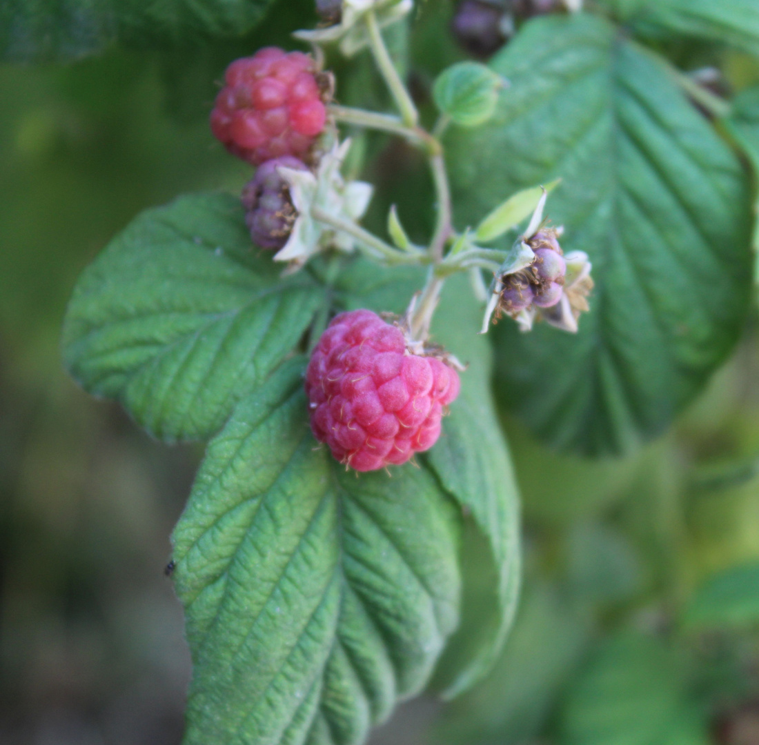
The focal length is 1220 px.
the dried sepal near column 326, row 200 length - 1.6 cm
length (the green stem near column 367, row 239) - 1.4 cm
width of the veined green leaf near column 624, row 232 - 4.0 cm
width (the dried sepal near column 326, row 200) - 1.0 cm
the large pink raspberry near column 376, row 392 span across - 1.6 cm
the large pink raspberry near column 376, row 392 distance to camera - 12.6 cm
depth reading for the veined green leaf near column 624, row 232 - 16.9 cm
